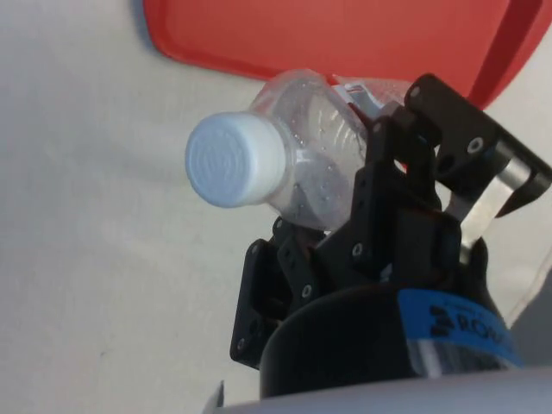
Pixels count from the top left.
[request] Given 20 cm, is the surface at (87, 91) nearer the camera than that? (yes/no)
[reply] no
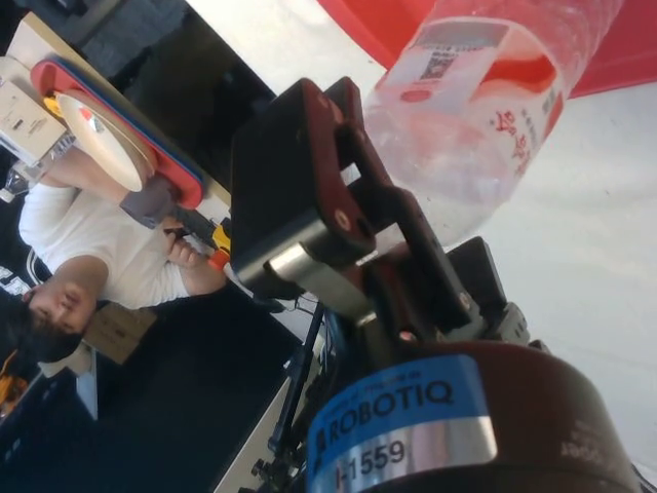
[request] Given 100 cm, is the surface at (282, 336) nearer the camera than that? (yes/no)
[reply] no
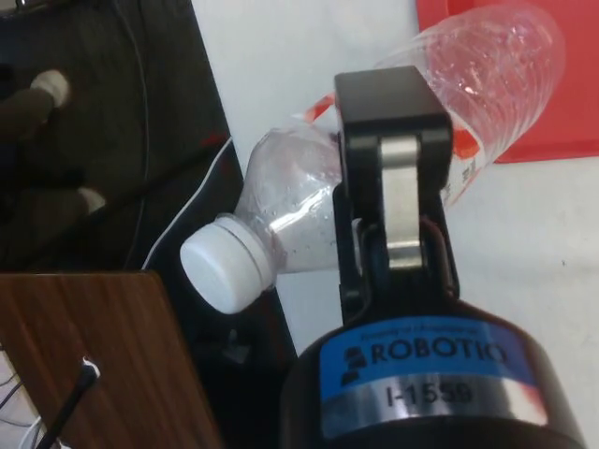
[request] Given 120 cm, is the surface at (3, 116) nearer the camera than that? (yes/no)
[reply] no
